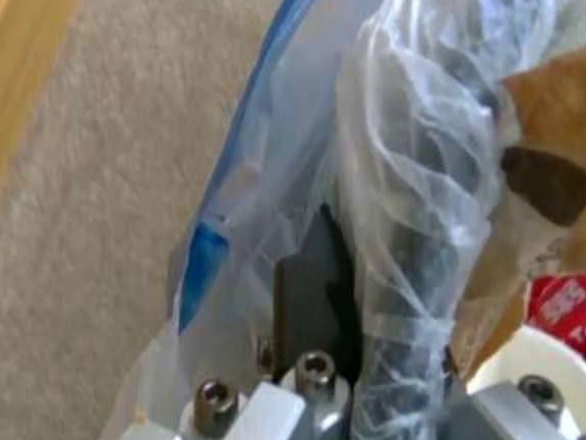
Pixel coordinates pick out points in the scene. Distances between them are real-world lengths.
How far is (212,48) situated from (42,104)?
0.165 meters

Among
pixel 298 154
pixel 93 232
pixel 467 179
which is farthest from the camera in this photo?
pixel 93 232

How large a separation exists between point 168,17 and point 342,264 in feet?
1.454

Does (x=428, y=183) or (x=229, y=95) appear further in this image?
(x=229, y=95)

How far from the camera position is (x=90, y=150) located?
450 mm

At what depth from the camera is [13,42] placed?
1.304 feet

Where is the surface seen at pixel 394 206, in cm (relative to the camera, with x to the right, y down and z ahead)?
(2.1, -0.2, 10.2)

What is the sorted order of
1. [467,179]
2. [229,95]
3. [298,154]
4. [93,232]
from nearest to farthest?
[467,179]
[298,154]
[93,232]
[229,95]

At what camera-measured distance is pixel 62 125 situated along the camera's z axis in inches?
17.78

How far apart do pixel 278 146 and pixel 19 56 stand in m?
0.344

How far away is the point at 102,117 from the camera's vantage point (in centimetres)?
46.2

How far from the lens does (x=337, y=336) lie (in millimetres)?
111

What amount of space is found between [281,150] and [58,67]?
387mm

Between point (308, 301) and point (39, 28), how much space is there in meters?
0.412

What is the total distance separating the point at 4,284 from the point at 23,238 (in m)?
0.032

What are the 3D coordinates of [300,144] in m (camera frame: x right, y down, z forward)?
(0.002, -0.017, 0.154)

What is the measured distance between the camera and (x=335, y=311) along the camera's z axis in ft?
0.373

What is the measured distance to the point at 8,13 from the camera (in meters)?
0.381

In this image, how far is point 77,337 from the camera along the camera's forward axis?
0.401 meters

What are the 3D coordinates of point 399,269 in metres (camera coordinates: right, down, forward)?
(0.022, 0.008, 0.101)

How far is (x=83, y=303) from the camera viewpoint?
0.410 m

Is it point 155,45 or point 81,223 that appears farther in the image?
point 155,45

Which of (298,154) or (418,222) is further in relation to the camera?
(298,154)
